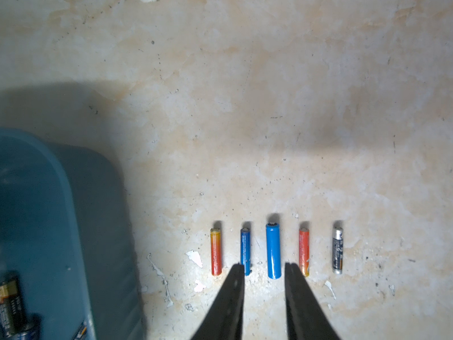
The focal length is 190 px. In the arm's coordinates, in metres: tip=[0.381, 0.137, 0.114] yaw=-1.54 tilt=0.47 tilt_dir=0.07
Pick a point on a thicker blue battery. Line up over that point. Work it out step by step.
Thicker blue battery: at (272, 227)
Going straight down, the gripper lands at: (258, 220)
Offset right in the image ≈ 0.014 m
Offset up in the image ≈ -0.003 m
Image right, in the arm's axes = (cos(yaw), sin(yaw)) = (cos(-1.54), sin(-1.54)) = (0.031, -1.000)
Image up, in the arm's axes = (-sin(yaw), cos(yaw)) = (1.000, 0.031)
Move = offset right × image right + offset up × image up = 0.014 × (0.031, -1.000) + (-0.003) × (1.000, 0.031) = (-0.003, -0.014) m
New position = tip + move = (0.381, 0.137) + (-0.003, -0.014) = (0.378, 0.123) m
Distance to move = √((-0.003)² + (-0.014)²) = 0.014 m
Lined up before the move (within 0.02 m)? 0.014 < 0.02, so yes
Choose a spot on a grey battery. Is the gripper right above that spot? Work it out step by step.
Grey battery: at (338, 228)
Going straight down, the gripper lands at: (258, 220)
Offset right in the image ≈ 0.080 m
Offset up in the image ≈ -0.006 m
Image right, in the arm's axes = (cos(yaw), sin(yaw)) = (cos(-1.54), sin(-1.54)) = (0.031, -1.000)
Image up, in the arm's axes = (-sin(yaw), cos(yaw)) = (1.000, 0.031)
Move = offset right × image right + offset up × image up = 0.080 × (0.031, -1.000) + (-0.006) × (1.000, 0.031) = (-0.004, -0.080) m
New position = tip + move = (0.381, 0.137) + (-0.004, -0.080) = (0.377, 0.057) m
Distance to move = √((-0.004)² + (-0.080)²) = 0.080 m
Lined up (within 0.02 m)? 0.080 ≥ 0.02, so no
